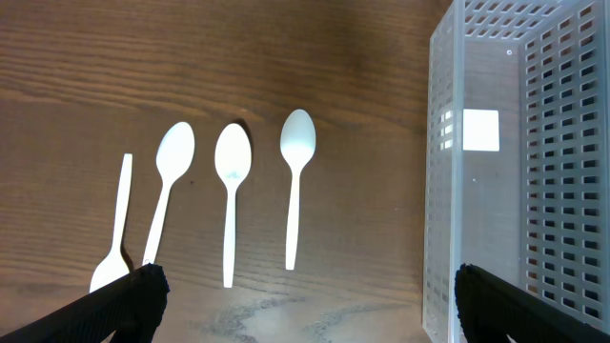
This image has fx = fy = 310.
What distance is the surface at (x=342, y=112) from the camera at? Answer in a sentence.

The surface at (x=342, y=112) lies at roughly 0.336 m from the camera.

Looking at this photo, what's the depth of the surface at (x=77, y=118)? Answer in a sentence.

The surface at (x=77, y=118) appears at a camera distance of 0.329 m.

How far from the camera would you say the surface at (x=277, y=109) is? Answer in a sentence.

Looking through the camera, the surface at (x=277, y=109) is about 0.335 m away.

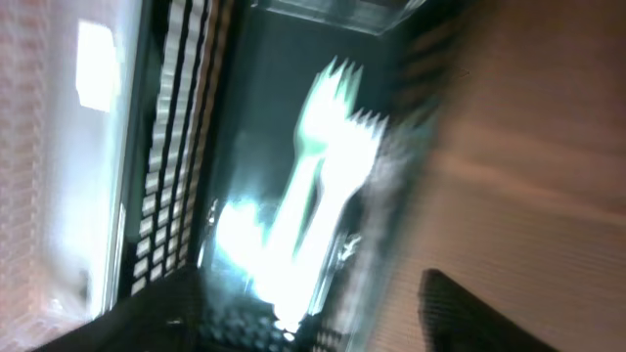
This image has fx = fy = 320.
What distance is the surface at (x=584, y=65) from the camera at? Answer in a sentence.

The surface at (x=584, y=65) lies at roughly 0.204 m from the camera.

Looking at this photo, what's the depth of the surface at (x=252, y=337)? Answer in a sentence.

The surface at (x=252, y=337) appears at a camera distance of 0.262 m.

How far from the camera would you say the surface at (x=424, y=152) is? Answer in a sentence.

Looking through the camera, the surface at (x=424, y=152) is about 0.223 m away.

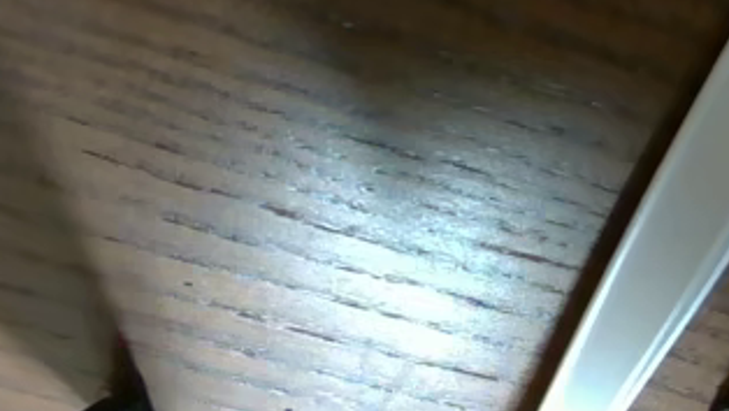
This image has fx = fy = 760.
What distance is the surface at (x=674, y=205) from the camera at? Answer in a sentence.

The surface at (x=674, y=205) lies at roughly 0.073 m from the camera.

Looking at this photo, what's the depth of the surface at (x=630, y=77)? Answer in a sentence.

The surface at (x=630, y=77) appears at a camera distance of 0.066 m.

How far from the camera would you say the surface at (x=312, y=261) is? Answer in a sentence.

Looking through the camera, the surface at (x=312, y=261) is about 0.081 m away.

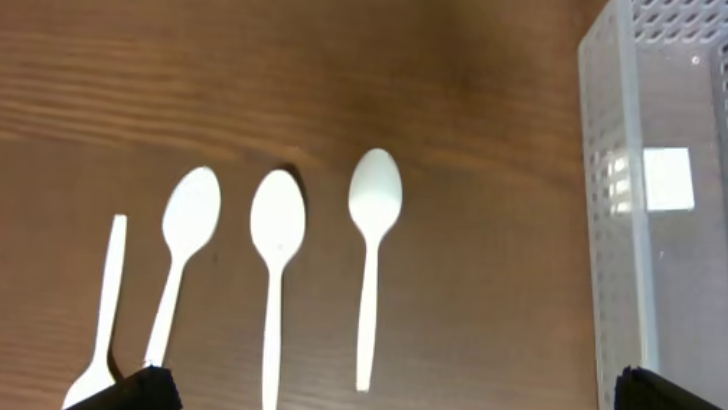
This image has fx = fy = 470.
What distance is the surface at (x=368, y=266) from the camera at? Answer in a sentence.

The surface at (x=368, y=266) lies at roughly 0.328 m from the camera.

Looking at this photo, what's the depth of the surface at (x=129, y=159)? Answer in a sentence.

The surface at (x=129, y=159) appears at a camera distance of 0.346 m.

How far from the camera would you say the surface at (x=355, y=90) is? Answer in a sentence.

Looking through the camera, the surface at (x=355, y=90) is about 0.349 m away.

